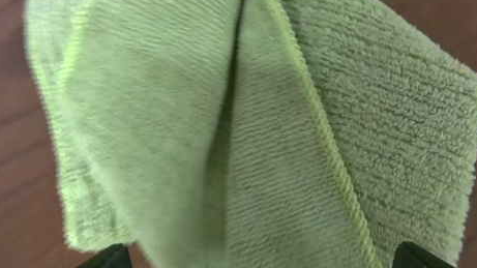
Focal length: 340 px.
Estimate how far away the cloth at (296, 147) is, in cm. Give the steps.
Physical span ≈ 17.2 cm
Endpoints: (55, 147), (476, 147)
Span in the image = 476 − 55 = 421 px
Distance = focal length × physical span / span in the image = 340 × 17.2 / 421 = 13.9 cm
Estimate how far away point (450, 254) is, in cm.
11.4
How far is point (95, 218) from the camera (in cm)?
14.1
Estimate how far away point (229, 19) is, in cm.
13.1
